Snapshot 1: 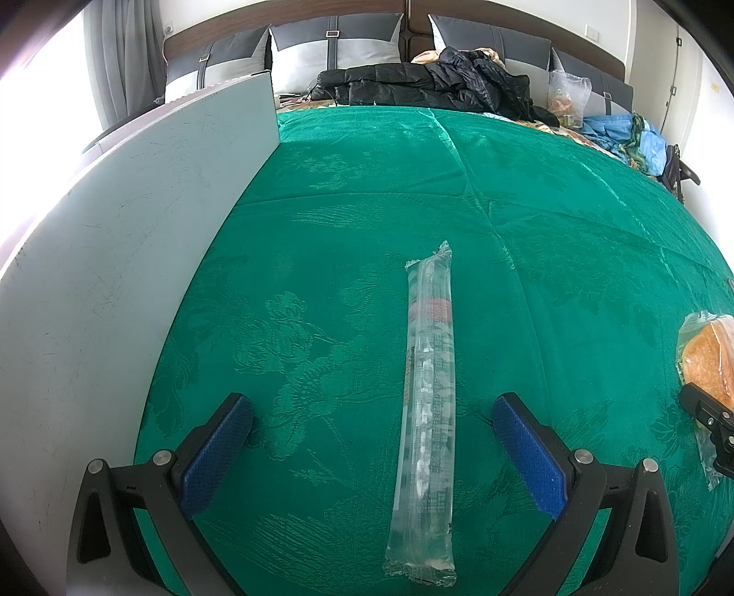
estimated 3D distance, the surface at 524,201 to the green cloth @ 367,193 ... 13.7 cm
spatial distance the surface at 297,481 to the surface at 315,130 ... 37.8 cm
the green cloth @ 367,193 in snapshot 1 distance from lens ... 20.6 cm
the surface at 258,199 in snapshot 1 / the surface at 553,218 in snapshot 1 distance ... 25.1 cm
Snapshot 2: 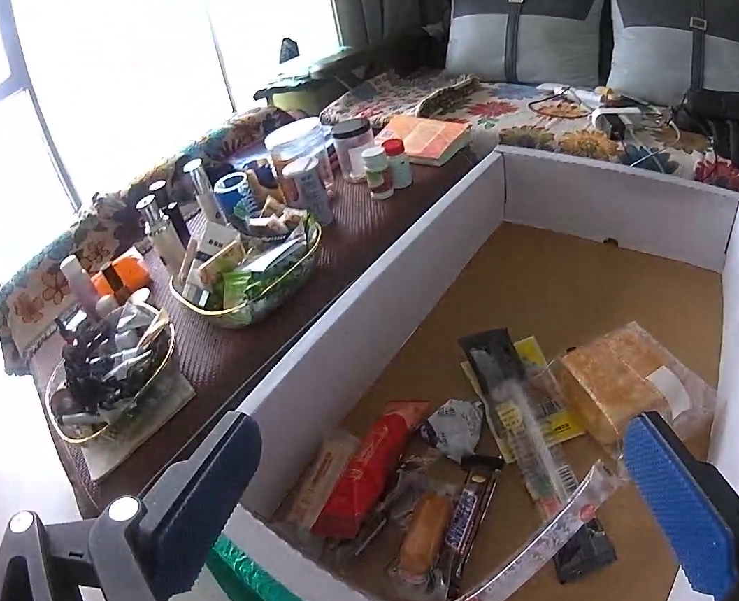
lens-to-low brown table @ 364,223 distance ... 75.9 cm
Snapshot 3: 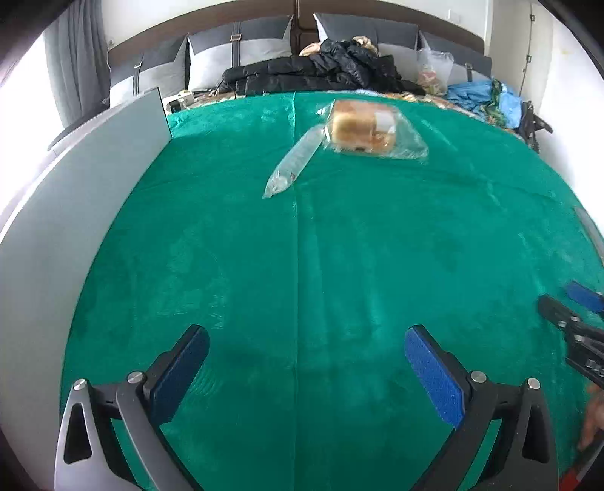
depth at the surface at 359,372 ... 10.8 cm
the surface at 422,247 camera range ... 15.6 cm
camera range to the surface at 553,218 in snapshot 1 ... 19.6 cm
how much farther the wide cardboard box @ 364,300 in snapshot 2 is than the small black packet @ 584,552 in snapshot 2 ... 11.8 cm
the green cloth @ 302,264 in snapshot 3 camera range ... 15.0 cm
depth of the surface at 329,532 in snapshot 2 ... 27.0 cm
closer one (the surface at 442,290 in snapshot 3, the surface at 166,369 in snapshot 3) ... the surface at 166,369 in snapshot 3
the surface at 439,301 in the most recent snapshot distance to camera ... 13.0 cm
